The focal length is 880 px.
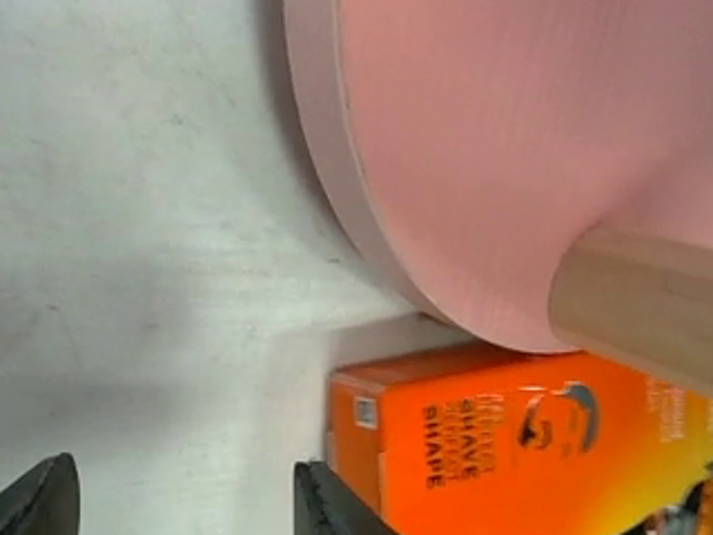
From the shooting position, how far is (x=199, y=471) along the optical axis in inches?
7.82

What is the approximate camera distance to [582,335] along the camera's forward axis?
0.695 ft

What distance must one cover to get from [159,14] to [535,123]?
0.270 ft

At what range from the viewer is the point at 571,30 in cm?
19.6

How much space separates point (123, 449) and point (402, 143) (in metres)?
0.086

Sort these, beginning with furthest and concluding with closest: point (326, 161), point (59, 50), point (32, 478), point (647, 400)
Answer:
point (647, 400) > point (326, 161) > point (59, 50) > point (32, 478)

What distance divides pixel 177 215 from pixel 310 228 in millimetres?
34

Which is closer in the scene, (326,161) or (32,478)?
(32,478)

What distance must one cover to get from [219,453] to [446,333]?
0.232 ft

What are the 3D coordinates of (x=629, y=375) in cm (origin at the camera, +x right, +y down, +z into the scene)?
(6.9, 2.8, 23.5)

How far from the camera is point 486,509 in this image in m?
0.212

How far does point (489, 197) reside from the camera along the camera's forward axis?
7.65 inches

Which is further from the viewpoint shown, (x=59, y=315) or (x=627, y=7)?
(x=627, y=7)

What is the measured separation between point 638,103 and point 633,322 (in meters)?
0.052

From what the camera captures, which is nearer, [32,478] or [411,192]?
[32,478]

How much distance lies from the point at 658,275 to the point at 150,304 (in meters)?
0.107

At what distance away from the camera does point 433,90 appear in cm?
17.7

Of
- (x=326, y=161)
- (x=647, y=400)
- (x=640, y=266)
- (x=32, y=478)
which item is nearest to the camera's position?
(x=32, y=478)

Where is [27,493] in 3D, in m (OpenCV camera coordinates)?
(-0.045, 0.031, 0.114)

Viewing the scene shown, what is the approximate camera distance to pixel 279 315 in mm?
201

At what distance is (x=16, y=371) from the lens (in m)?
0.164

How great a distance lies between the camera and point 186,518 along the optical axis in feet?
0.656

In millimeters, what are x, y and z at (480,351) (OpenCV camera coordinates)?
(30, 21, 225)
